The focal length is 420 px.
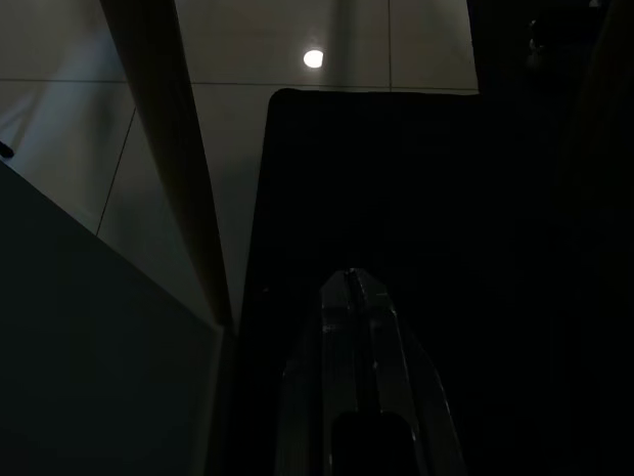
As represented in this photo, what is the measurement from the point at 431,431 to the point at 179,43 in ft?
1.129

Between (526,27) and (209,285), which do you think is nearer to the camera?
(209,285)

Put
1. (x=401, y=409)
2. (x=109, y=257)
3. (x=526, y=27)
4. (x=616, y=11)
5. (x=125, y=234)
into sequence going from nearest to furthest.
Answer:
1. (x=401, y=409)
2. (x=109, y=257)
3. (x=616, y=11)
4. (x=125, y=234)
5. (x=526, y=27)

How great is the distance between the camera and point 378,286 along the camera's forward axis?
0.095m

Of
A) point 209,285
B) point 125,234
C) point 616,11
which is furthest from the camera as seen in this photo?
point 125,234

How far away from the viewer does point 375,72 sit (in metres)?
0.981

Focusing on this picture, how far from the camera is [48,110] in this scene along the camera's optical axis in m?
0.999

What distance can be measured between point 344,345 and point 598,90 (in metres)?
0.605

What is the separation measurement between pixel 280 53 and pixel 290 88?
0.116m

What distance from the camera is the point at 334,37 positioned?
103.4cm

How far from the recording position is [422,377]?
0.073 m

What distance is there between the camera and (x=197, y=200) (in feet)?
1.516

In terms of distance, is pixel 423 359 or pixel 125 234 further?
pixel 125 234

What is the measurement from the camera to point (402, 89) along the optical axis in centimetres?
95.7

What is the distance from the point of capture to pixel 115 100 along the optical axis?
99.3cm

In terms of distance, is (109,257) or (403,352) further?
(109,257)

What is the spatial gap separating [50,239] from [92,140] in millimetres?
784

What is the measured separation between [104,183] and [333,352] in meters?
0.960

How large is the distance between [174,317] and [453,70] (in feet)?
2.750

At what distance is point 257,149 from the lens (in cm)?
91.3

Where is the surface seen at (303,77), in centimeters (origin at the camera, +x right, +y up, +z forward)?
(-3.4, 38.1, 98.6)

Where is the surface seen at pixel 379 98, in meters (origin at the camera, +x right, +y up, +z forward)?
(0.142, 0.317, 0.948)

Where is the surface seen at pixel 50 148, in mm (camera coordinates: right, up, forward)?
(-609, 203, 953)
